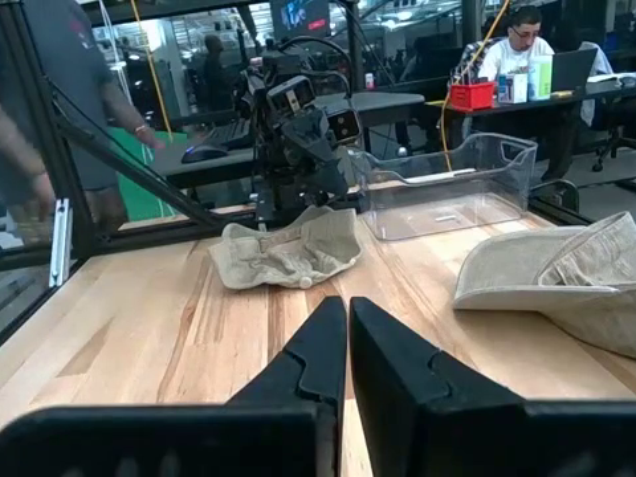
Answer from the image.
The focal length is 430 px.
**Question:** Less than 50 centimetres between the lens and the crumpled khaki hat at (284, 248)? Yes or no?
**Answer:** no

**Question:** I'd like the distance from the camera to the point at (184, 363).
**Answer:** roughly 42 centimetres

**Question:** From where this photo was taken, how far away is the point at (153, 61)?
**Answer:** roughly 342 centimetres

**Question:** how much deeper in the frame is the point at (567, 36) than the point at (543, 76)
**Answer:** roughly 101 centimetres

**Question:** Is the point at (137, 391) further away from the camera than the point at (441, 126)? Yes or no?
**Answer:** no

**Question:** How far does the camera sit from the point at (555, 118)?
**Answer:** roughly 301 centimetres

